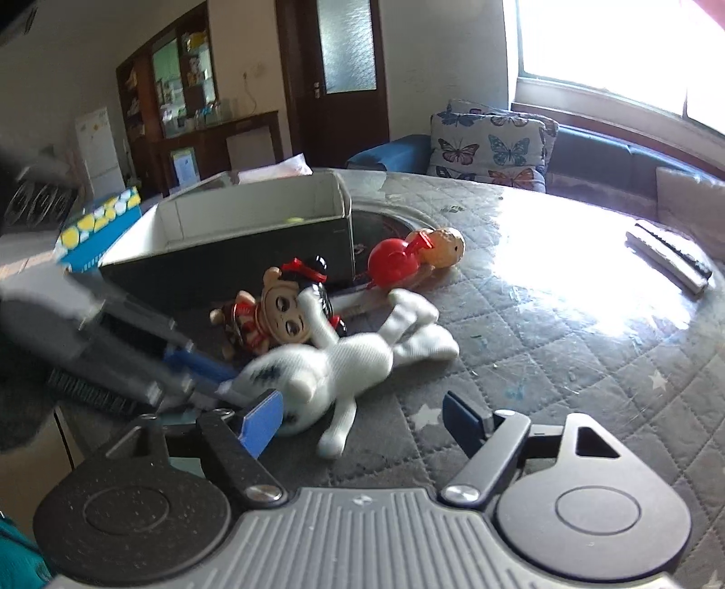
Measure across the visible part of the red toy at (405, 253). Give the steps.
True size ≈ 6.5 cm
Edges: (369, 275), (430, 239)
Apparent size = sqrt((430 - 369)^2 + (275 - 239)^2) = 71 px
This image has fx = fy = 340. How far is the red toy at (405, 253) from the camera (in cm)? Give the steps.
Depth = focal length * true size / apparent size = 340 * 6.5 / 71 = 31.1 cm
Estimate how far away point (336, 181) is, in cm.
42.2
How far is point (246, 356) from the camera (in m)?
0.248
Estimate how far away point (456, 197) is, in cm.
50.8
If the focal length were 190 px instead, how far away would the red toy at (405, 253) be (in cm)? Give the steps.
Depth = focal length * true size / apparent size = 190 * 6.5 / 71 = 17.4 cm
